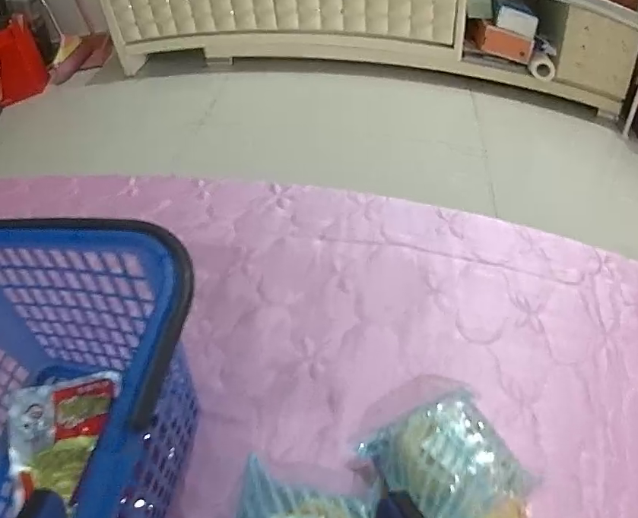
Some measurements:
<question>Find the distance between the spot at pixel (31, 456) and the camera. Tell me briefly.</question>
<answer>0.220 m.</answer>
<question>Who's farther from the camera here, the spot at pixel (219, 465) or the spot at pixel (458, 66)? Tell me briefly.</question>
<answer>The spot at pixel (458, 66) sits farther back.</answer>
<question>Estimate how far the spot at pixel (387, 436) lies from the spot at pixel (458, 66) in the physical scene. Tell me briefly.</question>
<answer>~1.328 m</answer>
<question>How far is the spot at pixel (219, 465) located from the spot at pixel (608, 297)? Tell me briefly.</question>
<answer>Close to 0.314 m.</answer>
<question>Depth comparison between the spot at pixel (489, 310) and the spot at pixel (292, 112): which is farther? Tell me briefly.</question>
<answer>My answer is the spot at pixel (292, 112).</answer>
<question>Which is the closer of the two, the spot at pixel (608, 297) or the spot at pixel (387, 436)? Tell me briefly.</question>
<answer>Pretty sure it's the spot at pixel (387, 436).</answer>
<question>Based on this photo, what's the distance between the spot at pixel (31, 456) and the spot at pixel (292, 112)? Tell me briefly.</question>
<answer>Approximately 1.125 m.</answer>
